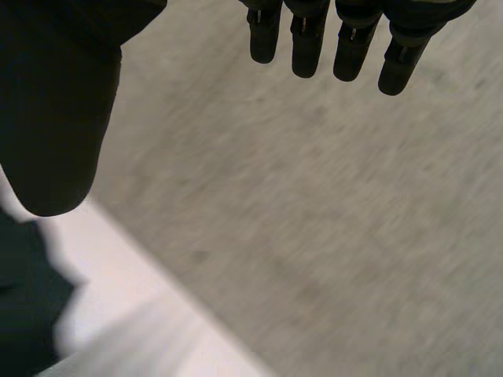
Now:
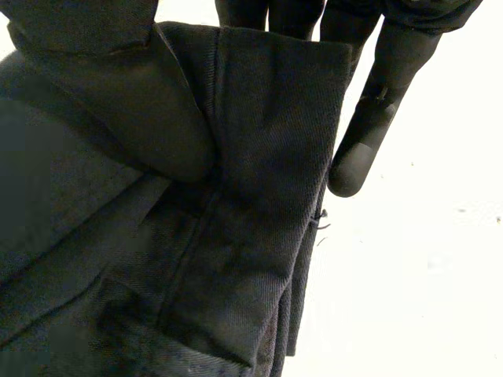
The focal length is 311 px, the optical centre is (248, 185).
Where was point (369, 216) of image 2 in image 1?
[339, 91]
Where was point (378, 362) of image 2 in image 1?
[352, 253]
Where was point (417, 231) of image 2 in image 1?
[395, 103]
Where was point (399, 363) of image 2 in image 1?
[375, 251]
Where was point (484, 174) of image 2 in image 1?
[475, 24]
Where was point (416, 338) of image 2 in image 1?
[394, 223]
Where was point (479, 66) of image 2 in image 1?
out of view
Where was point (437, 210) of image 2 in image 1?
[418, 76]
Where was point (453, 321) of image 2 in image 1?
[435, 200]
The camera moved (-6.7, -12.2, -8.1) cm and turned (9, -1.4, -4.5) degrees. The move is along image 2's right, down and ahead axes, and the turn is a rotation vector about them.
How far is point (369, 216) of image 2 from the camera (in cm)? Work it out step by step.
In image 1: (339, 91)
Lens distortion: small
With the camera's turn undone = (339, 91) rotated by (-9, 1.4, 4.5) degrees = (349, 149)
Disparity in y = 149 - 216 = -67 px
Pixels from centre = 149 - 185 = -36 px
Depth = (focal length * move down - pixels from centre * move ahead) / disparity = (311 * (-12.2) - (-36) * (-8.1)) / (-67) = (-3794.2 - 291.6) / (-67) = -4085.8 / (-67) = 61.0 cm
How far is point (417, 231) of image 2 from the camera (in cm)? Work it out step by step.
In image 1: (395, 103)
Lens distortion: small
With the camera's turn undone = (395, 103) rotated by (-9, 1.4, 4.5) degrees = (405, 165)
Disparity in y = 165 - 231 = -66 px
Pixels from centre = 165 - 185 = -20 px
Depth = (focal length * move down - pixels from centre * move ahead) / disparity = (311 * (-12.2) - (-20) * (-8.1)) / (-66) = (-3794.2 - 162) / (-66) = -3956.2 / (-66) = 59.9 cm
